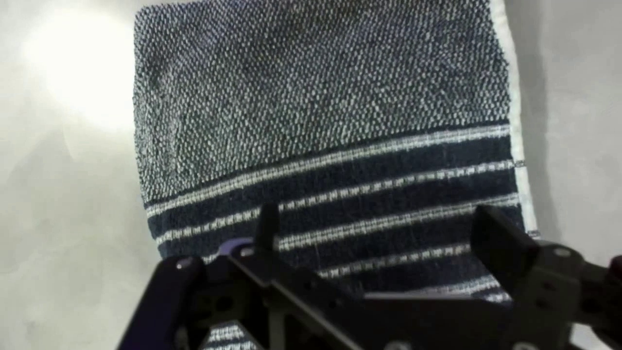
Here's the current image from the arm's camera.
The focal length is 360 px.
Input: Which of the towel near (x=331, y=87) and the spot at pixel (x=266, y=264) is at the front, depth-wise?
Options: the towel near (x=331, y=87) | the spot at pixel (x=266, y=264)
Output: the spot at pixel (x=266, y=264)
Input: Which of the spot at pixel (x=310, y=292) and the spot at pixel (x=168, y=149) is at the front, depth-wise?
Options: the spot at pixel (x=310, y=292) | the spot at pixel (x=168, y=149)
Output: the spot at pixel (x=310, y=292)
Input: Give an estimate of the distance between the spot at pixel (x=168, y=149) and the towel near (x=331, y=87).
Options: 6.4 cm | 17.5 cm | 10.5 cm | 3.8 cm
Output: 10.5 cm
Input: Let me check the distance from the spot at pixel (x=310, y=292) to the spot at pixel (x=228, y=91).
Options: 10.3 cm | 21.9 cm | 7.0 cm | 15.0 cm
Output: 15.0 cm
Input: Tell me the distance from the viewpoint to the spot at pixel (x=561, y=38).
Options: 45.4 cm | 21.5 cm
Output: 21.5 cm
